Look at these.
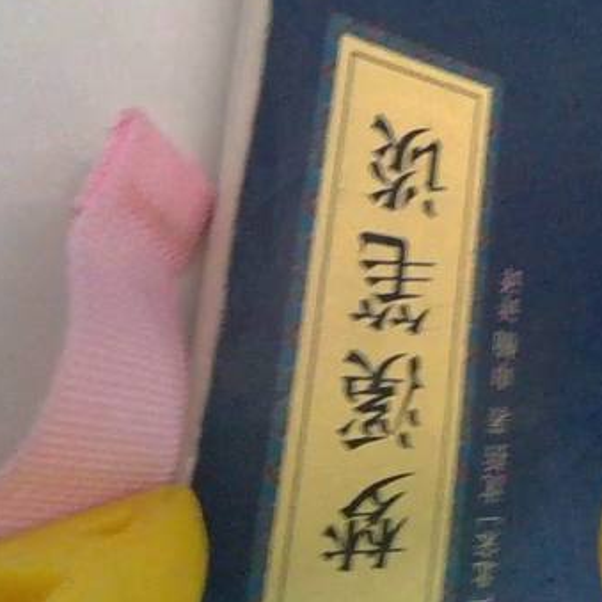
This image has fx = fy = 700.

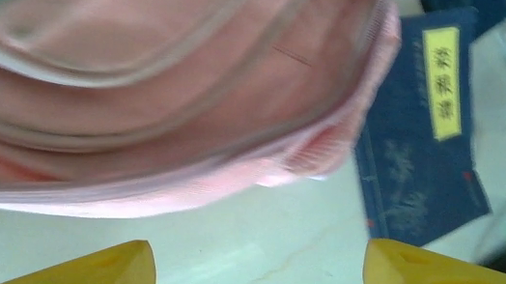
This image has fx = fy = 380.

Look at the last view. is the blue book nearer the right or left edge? right
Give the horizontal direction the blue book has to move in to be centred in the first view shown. left
